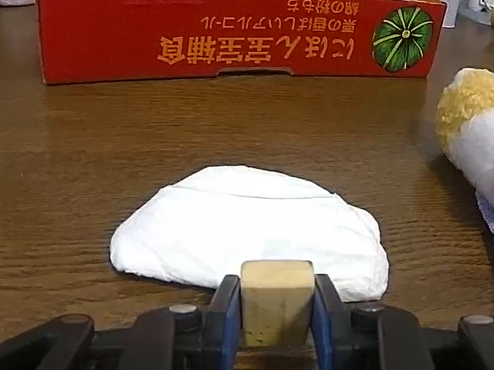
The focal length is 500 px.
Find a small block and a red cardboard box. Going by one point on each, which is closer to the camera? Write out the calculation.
Small block: pixel (277, 289), depth ≈ 13.5 cm
Red cardboard box: pixel (359, 22), depth ≈ 38.0 cm
Compare the depths: 13.5 < 38.0
Closer to the camera: small block
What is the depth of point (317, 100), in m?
0.358
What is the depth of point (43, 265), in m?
0.189
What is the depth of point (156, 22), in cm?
33.3
